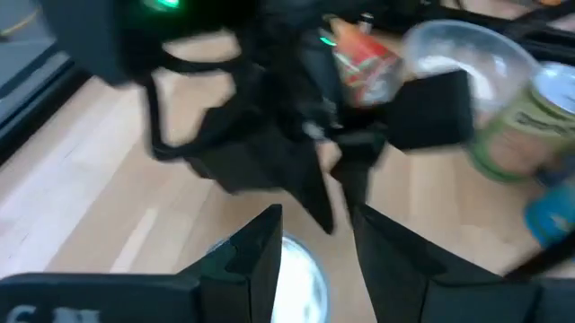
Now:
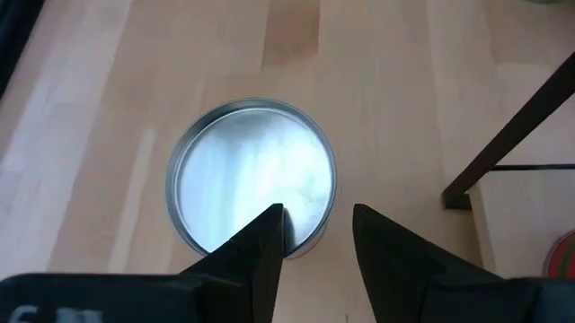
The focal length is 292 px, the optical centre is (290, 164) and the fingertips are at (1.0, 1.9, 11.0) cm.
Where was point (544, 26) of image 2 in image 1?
[501, 200]
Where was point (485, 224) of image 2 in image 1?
out of view
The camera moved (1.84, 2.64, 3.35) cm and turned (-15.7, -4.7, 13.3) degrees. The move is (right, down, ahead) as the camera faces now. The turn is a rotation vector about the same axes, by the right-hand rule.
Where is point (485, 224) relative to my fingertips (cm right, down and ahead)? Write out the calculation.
In image 1: out of view, so can't triangulate
Estimated depth ≈ 14.8 cm
Right of the camera = (x − centre x) × depth ÷ focal length = (485 − 290) × 14.8 ÷ 292 = 9.9 cm
Down from the camera = (y − centre y) × depth ÷ focal length = (224 − 164) × 14.8 ÷ 292 = 3.0 cm
From the fingertips = (right, down, depth) − fingertips = (9.9, 3.0, 14.8) − (1.0, 1.9, 11.0) = (8.9, 1.1, 3.8) cm
Would the fingertips close on that exact spot? no
